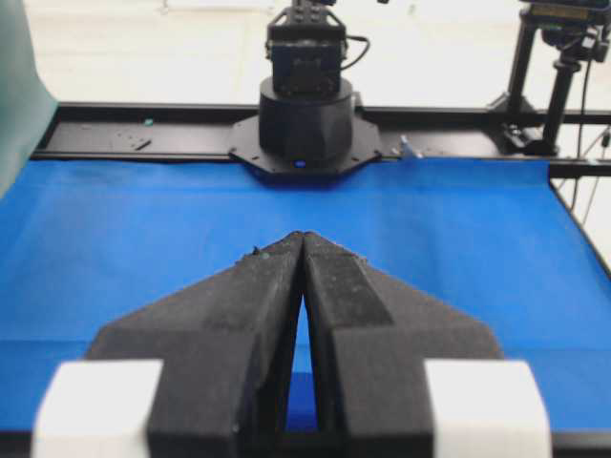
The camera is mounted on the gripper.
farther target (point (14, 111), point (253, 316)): Point (14, 111).
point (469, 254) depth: 24.6 inches.
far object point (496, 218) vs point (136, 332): Point (496, 218).
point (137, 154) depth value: 30.1 inches.
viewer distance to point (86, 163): 29.6 inches.
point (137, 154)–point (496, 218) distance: 17.3 inches.
